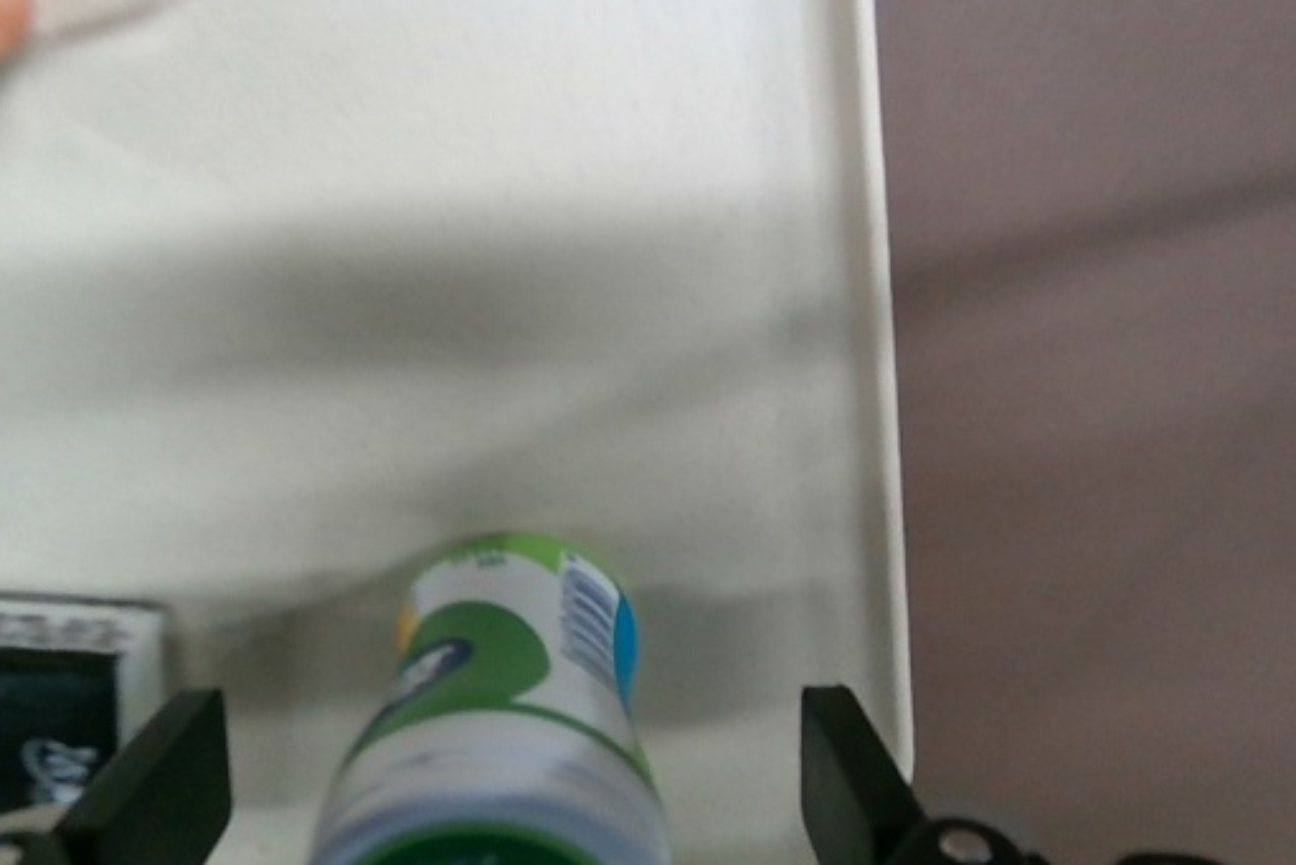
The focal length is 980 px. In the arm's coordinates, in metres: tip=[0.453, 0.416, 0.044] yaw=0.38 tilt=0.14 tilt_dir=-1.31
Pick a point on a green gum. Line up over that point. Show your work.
Green gum: at (500, 769)
Spot straight below the gripper: (523, 697)
Offset right in the image ≈ -0.001 m
Offset up in the image ≈ 0.006 m (measured parallel to the ground, though from here the point appears below the landing spot)
Image right, in the arm's axes = (cos(yaw), sin(yaw)) = (cos(0.38), sin(0.38)) = (0.929, 0.371)
Image up, in the arm's axes = (-sin(yaw), cos(yaw)) = (-0.371, 0.929)
Move = offset right × image right + offset up × image up = -0.001 × (0.929, 0.371) + 0.006 × (-0.371, 0.929) = (-0.003, 0.005) m
New position = tip + move = (0.453, 0.416) + (-0.003, 0.005) = (0.450, 0.421) m
Distance to move = √((-0.003)² + 0.005²) = 0.006 m
Lined up already (within 0.02 m)? 0.006 < 0.02, so yes
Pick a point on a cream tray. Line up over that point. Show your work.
Cream tray: at (526, 133)
Spot straight below the gripper: (523, 697)
Offset right in the image ≈ 0.000 m
Offset up in the image ≈ 0.085 m
Image right, in the arm's axes = (cos(yaw), sin(yaw)) = (cos(0.38), sin(0.38)) = (0.929, 0.371)
Image up, in the arm's axes = (-sin(yaw), cos(yaw)) = (-0.371, 0.929)
Move = offset right × image right + offset up × image up = 0.000 × (0.929, 0.371) + 0.085 × (-0.371, 0.929) = (-0.032, 0.079) m
New position = tip + move = (0.453, 0.416) + (-0.032, 0.079) = (0.421, 0.495) m
Distance to move = √((-0.032)² + 0.079²) = 0.085 m
Lined up already (within 0.02 m)? 0.085 ≥ 0.02, so no
